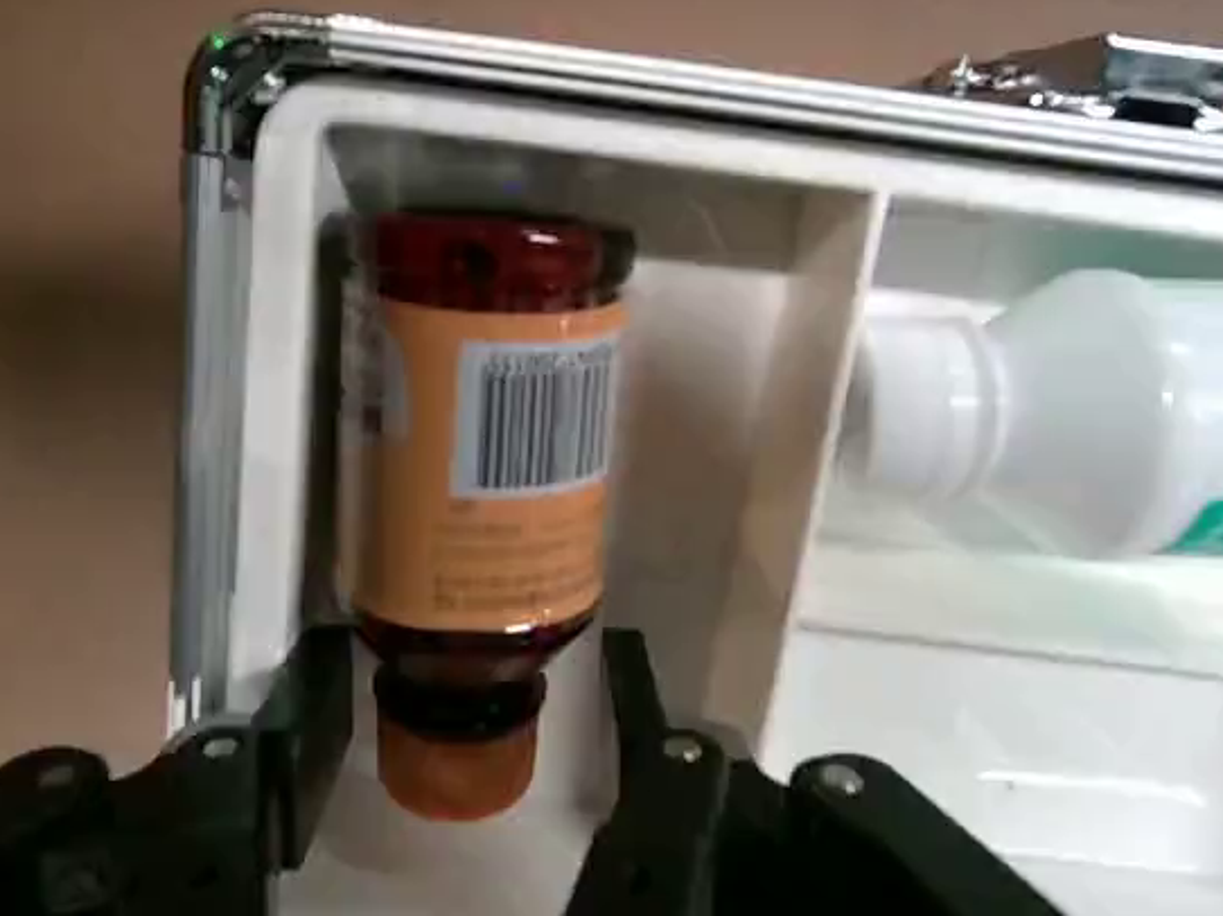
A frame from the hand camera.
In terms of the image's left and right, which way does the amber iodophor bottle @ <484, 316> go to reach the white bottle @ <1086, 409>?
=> right
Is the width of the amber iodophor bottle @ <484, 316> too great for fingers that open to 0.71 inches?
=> yes
